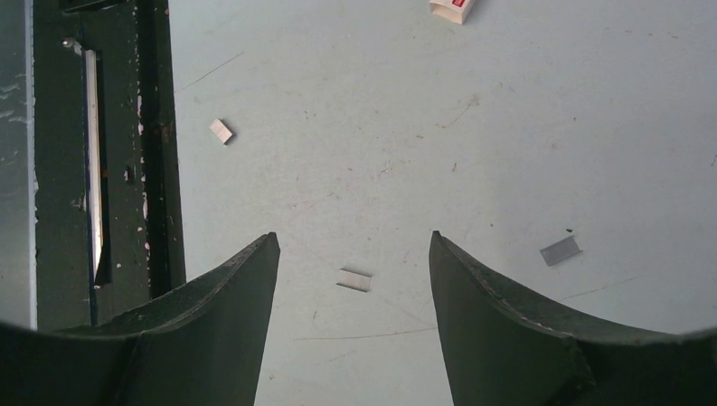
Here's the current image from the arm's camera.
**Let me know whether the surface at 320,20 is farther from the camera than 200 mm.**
yes

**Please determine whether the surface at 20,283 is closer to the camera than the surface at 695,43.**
no

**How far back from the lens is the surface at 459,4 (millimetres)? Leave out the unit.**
306

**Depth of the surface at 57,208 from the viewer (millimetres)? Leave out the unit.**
369

